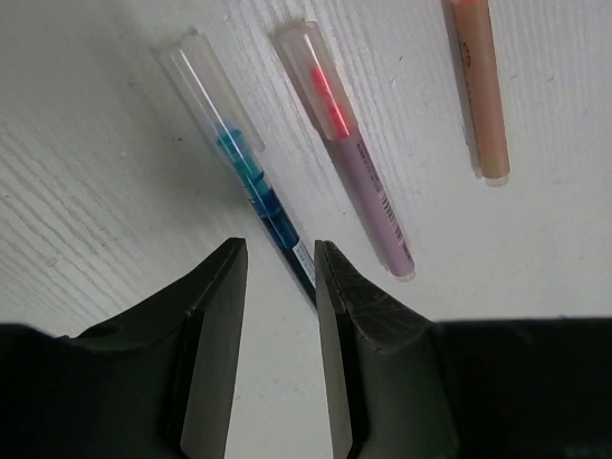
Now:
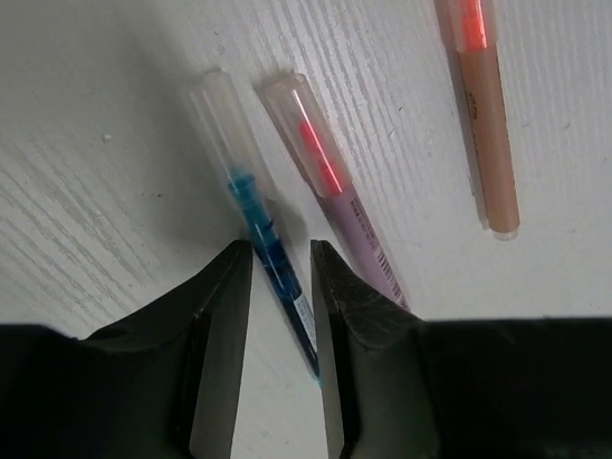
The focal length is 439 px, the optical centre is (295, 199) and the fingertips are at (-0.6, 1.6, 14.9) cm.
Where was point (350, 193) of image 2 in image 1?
[356, 137]
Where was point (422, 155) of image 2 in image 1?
[420, 104]
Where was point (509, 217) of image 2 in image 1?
[500, 164]
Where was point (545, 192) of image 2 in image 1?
[532, 142]
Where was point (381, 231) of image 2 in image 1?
[383, 177]
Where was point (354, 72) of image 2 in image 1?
[359, 22]
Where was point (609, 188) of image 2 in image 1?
[590, 140]
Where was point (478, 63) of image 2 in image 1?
[471, 13]
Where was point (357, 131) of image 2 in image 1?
[362, 79]
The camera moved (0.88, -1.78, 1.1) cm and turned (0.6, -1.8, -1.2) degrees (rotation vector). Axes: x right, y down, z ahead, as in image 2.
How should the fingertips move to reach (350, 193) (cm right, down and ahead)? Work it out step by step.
Same point in image 1: (356, 137)
Lens distortion: small
Without the rotation = (356, 137) rotated by (-0.6, 1.8, 1.2) degrees = (371, 143)
Shift in y = 143 − 193 = -50 px
Pixels from centre = 143 − 199 = -56 px
Depth = (focal length × move down − pixels from centre × move ahead) ÷ shift = (439 × (-1.78) − (-56) × 1.1) ÷ (-50) = (-781.42 − (-61.6)) ÷ (-50) = -719.82 ÷ (-50) = 14.4 cm
Right of the camera = (x − centre x) × depth ÷ focal length = (350 − 295) × 14.4 ÷ 439 = 1.8 cm
Down from the camera = (y − centre y) × depth ÷ focal length = (193 − 199) × 14.4 ÷ 439 = -0.2 cm
Offset = (right, down, depth) − fingertips = (1.8, -0.2, 14.4) − (-0.6, 1.6, 14.9) = (2.4, -1.8, -0.5) cm
Is that point where the fingertips would close? maybe
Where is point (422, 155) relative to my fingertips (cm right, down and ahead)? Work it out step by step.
Same point in image 1: (420, 104)
Lens distortion: small
Without the rotation = (420, 104) rotated by (-0.6, 1.8, 1.2) degrees = (437, 111)
Shift in y = 111 − 155 = -44 px
Pixels from centre = 111 − 199 = -88 px
Depth = (focal length × move down − pixels from centre × move ahead) ÷ shift = (439 × (-1.78) − (-88) × 1.1) ÷ (-44) = (-781.42 − (-96.8)) ÷ (-44) = -684.62 ÷ (-44) = 15.6 cm
Right of the camera = (x − centre x) × depth ÷ focal length = (422 − 295) × 15.6 ÷ 439 = 4.5 cm
Down from the camera = (y − centre y) × depth ÷ focal length = (155 − 199) × 15.6 ÷ 439 = -1.6 cm
Offset = (right, down, depth) − fingertips = (4.5, -1.6, 15.6) − (-0.6, 1.6, 14.9) = (5.1, -3.2, 0.7) cm
Is that point where the fingertips would close? no
